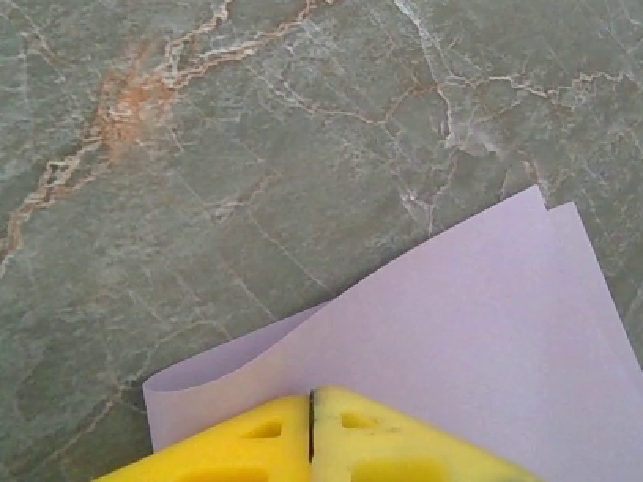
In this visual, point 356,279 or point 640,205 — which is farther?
point 640,205

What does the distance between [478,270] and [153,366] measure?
6.4cm

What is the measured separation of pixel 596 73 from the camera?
15.0 centimetres

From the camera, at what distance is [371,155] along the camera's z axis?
115mm

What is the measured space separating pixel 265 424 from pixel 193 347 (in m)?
0.02

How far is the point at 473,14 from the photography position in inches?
5.32

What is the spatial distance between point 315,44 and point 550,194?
60mm

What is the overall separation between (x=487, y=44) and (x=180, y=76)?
71 millimetres

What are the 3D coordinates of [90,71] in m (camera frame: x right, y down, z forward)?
(-0.036, -0.026, 0.094)

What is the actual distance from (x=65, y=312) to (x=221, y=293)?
2.3cm

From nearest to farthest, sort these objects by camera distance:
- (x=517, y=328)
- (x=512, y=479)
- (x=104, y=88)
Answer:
(x=512, y=479) < (x=104, y=88) < (x=517, y=328)

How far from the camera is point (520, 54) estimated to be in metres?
0.14

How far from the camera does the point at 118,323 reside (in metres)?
0.09

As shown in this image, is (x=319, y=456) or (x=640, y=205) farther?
(x=640, y=205)

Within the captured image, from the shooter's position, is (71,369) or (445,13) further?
(445,13)

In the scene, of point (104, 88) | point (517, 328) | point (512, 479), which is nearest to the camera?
point (512, 479)

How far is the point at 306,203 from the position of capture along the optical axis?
107 mm

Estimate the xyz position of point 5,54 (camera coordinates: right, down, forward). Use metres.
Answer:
(-0.047, -0.028, 0.089)

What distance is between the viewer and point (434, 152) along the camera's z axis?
0.400 feet

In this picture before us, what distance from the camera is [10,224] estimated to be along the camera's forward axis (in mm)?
86

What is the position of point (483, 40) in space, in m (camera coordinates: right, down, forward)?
(0.036, -0.045, 0.135)

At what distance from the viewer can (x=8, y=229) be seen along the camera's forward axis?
85 mm

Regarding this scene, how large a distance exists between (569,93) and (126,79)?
0.10 m
